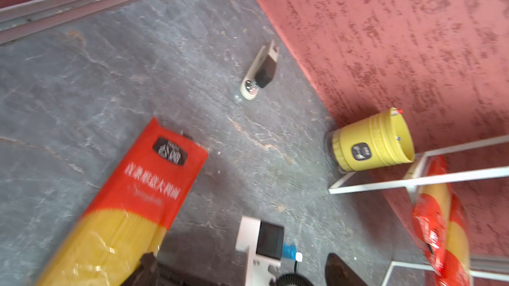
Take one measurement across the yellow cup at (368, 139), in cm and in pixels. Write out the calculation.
Actual size ≈ 10.5 cm
Opposite edges: (361, 120), (380, 166)
Apparent size = sqrt((380 - 361)^2 + (166 - 120)^2) = 50 px
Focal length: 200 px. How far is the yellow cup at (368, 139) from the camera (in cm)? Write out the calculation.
Depth = focal length * actual size / apparent size = 200 * 10.5 / 50 = 42.0 cm
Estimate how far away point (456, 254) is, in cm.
33.9
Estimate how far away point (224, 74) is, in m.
0.376
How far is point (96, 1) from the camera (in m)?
0.273
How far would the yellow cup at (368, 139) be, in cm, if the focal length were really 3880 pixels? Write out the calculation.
Depth = focal length * actual size / apparent size = 3880 * 10.5 / 50 = 814.8 cm
